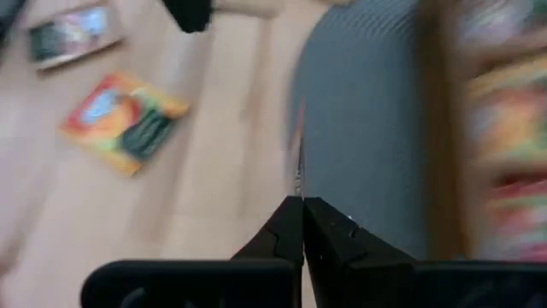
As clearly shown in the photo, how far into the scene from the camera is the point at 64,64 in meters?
0.23

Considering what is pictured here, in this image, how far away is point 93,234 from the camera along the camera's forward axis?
181 mm

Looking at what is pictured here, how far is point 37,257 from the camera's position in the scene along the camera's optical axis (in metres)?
0.18

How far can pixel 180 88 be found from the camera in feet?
0.72

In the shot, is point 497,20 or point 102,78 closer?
point 497,20

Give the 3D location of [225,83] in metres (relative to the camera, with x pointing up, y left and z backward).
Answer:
(0.057, 0.039, -0.220)

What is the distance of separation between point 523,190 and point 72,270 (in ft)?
0.86

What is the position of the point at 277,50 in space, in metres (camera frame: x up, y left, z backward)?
(0.087, -0.002, -0.230)

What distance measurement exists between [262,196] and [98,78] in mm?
170

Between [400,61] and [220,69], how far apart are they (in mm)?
145

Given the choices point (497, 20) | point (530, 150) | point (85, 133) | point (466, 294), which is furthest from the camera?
point (85, 133)

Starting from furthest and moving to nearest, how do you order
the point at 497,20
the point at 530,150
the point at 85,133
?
the point at 85,133 → the point at 497,20 → the point at 530,150

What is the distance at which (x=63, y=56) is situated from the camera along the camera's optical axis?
23.0 centimetres

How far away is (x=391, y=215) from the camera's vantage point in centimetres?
17.8

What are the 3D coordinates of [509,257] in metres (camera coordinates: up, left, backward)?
(-0.048, -0.109, -0.127)

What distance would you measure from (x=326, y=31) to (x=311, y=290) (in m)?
0.20

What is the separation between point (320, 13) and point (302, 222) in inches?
8.66

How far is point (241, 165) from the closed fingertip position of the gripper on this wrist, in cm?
9.3

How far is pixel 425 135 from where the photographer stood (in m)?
0.19

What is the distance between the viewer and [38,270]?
6.85 inches

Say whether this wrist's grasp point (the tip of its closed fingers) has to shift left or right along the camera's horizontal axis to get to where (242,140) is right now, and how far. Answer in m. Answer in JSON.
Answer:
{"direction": "left", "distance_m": 0.034}

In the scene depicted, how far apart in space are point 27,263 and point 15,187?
2.20 inches

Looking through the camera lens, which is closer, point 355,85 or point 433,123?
point 433,123

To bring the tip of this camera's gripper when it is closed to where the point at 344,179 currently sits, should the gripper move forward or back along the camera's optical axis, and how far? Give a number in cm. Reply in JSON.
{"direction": "forward", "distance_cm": 7.9}

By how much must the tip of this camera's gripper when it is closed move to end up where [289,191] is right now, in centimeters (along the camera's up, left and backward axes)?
(-0.6, 0.1, -7.8)

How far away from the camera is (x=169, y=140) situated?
0.668 feet
